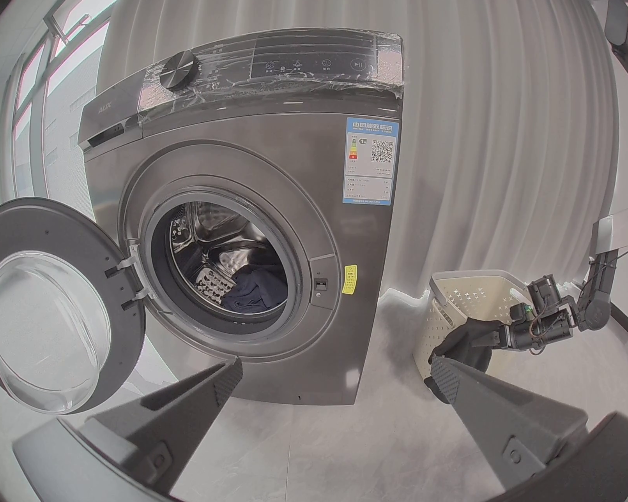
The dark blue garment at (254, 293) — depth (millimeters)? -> 519 millimeters
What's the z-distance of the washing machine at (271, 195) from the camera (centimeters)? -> 27.8 centimeters
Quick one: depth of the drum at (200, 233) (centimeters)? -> 64.5 centimeters
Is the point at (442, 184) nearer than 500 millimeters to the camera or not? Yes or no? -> no
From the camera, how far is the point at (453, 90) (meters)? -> 0.552 meters
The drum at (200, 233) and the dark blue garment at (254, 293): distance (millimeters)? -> 312 millimeters
